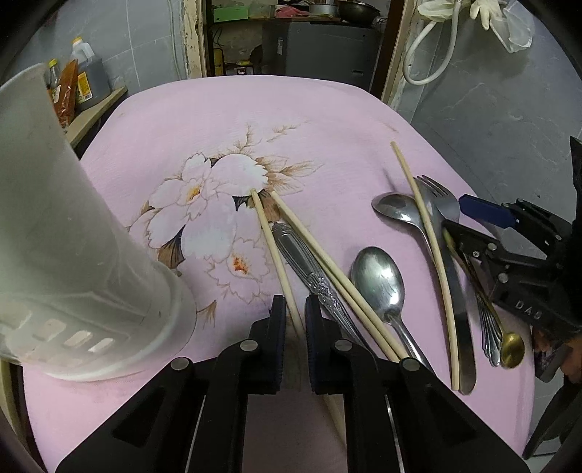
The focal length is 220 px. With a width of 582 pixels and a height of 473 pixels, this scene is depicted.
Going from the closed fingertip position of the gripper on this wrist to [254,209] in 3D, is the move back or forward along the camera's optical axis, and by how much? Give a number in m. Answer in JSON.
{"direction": "forward", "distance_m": 0.022}

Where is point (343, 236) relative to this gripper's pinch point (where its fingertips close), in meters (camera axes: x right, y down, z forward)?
(0.035, -0.041, 0.018)

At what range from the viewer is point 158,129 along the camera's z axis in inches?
8.13

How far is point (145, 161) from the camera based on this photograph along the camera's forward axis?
0.178m

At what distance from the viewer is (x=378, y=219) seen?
0.514 ft

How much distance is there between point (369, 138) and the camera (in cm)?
21.5

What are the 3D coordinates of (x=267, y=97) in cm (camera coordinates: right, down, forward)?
(-3.3, -20.1, 25.4)

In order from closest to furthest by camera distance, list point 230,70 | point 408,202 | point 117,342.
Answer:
point 117,342
point 408,202
point 230,70

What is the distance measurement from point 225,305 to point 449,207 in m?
0.175

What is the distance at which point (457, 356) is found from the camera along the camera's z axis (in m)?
0.104

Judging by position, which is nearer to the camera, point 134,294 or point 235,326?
point 134,294

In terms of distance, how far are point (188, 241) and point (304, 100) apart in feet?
0.795

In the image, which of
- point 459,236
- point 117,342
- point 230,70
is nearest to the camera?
point 117,342

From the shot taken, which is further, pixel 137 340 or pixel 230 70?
pixel 230 70

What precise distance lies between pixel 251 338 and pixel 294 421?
53 millimetres

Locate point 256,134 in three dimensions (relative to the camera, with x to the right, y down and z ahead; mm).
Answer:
(-35, -111, 202)

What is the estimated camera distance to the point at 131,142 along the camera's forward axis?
0.195 metres

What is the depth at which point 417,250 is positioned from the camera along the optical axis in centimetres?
14.4

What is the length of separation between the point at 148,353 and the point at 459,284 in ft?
0.630

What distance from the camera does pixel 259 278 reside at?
12.7 cm

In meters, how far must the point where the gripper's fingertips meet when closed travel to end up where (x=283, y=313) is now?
0.028

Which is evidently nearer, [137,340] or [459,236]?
[137,340]

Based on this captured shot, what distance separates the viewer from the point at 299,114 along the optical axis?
23.2 cm

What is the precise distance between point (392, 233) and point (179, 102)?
1.041 ft

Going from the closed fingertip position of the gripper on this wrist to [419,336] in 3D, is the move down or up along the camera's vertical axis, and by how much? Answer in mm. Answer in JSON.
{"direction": "down", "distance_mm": 21}

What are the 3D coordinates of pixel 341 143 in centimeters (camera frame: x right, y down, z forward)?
(5.0, -10.3, 20.5)

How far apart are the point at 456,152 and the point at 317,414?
859mm
